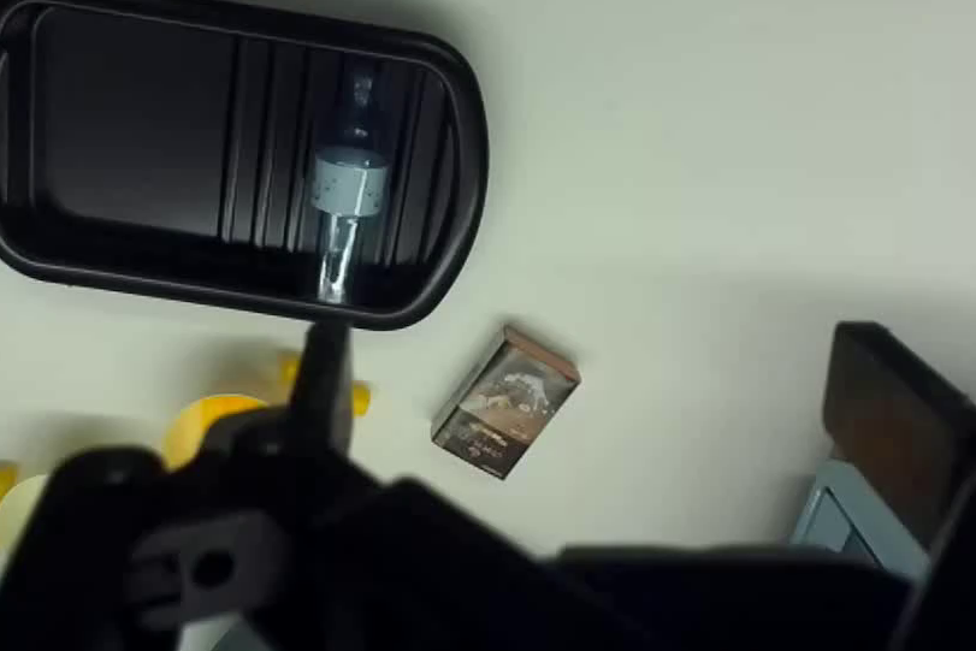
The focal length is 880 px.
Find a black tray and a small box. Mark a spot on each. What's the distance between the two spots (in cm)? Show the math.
Black tray: pixel (135, 128), depth ≈ 44.9 cm
Small box: pixel (507, 403), depth ≈ 47.6 cm
Gap in the image plane ≈ 24.0 cm
Depth gap = 47.6 - 44.9 = 2.7 cm
Distance = √(gap in the image plane² + depth gap²) = √(24.0² + 2.7²) = 24.2 cm
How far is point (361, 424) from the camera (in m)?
0.506
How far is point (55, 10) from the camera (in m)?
0.428
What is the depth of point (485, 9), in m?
0.424
